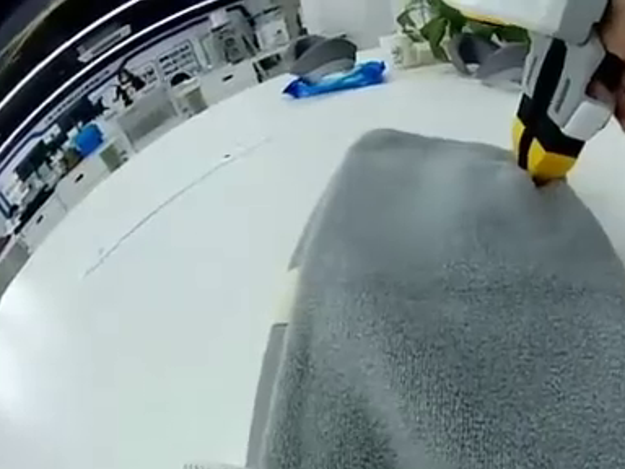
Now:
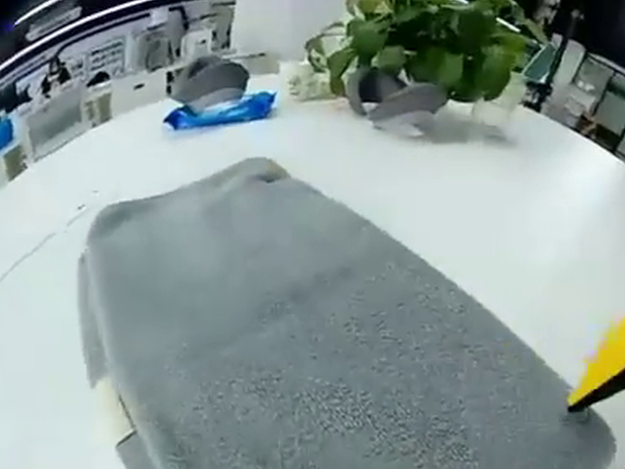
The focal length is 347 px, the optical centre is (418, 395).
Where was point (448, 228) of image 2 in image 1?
hidden
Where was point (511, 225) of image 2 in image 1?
[614, 156]
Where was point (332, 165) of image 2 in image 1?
[453, 114]
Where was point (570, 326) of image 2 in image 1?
out of view
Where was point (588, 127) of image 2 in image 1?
out of view
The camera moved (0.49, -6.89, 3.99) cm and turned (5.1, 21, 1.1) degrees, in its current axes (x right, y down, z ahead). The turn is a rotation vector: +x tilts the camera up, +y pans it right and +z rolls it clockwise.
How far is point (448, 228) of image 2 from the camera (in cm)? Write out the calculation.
In image 1: hidden, so can't triangulate
Depth by eye ≈ 26.4 cm
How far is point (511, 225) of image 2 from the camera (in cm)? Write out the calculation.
In image 1: (614, 156)
Lens distortion: too large to triangulate
Depth by eye ≈ 30.1 cm
